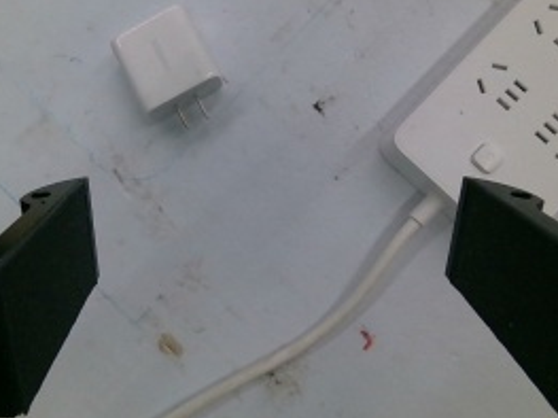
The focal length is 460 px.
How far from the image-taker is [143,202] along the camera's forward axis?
269 mm

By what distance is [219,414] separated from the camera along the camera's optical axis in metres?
0.263

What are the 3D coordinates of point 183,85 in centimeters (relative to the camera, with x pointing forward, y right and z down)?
(24.5, -5.2, -6.7)

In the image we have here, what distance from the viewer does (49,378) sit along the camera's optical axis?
26.2 cm

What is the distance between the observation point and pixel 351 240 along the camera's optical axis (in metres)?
0.270

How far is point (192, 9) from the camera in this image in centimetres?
27.6

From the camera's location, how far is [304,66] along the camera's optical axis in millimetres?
276

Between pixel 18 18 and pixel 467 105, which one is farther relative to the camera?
pixel 18 18

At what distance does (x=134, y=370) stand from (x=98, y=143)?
0.137 meters

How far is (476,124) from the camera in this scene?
247 millimetres

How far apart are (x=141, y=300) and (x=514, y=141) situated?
0.722 ft

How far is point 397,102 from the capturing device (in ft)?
0.904

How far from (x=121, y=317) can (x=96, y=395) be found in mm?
48

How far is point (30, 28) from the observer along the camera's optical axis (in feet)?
0.895

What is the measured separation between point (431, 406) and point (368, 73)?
192 mm

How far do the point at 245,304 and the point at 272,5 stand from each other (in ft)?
0.590

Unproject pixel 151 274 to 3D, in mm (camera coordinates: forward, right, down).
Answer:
(267, -76, 39)

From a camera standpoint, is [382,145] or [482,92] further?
[382,145]

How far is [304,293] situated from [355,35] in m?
0.156

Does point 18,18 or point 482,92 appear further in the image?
point 18,18

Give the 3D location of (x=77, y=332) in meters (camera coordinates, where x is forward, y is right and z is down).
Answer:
(0.264, -0.120, 0.073)
